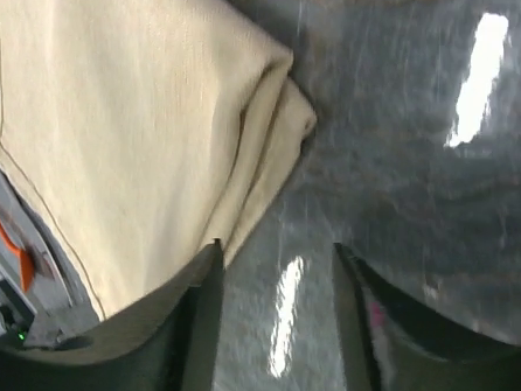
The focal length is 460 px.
Hey, is the hand aimed at the beige napkin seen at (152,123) to within about 40 millimetres? Yes or no? no
What advance is still needed to bring the fingertips level with the beige napkin? A rough figure will do. Reply in plain English. Still 73 millimetres.
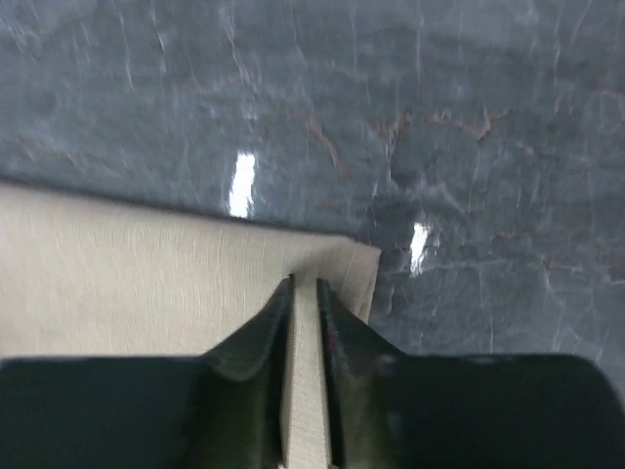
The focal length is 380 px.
What advance is still needed to bring the fingertips level with the beige napkin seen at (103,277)? A rough figure will do. Reply in plain English. Still 18 millimetres.
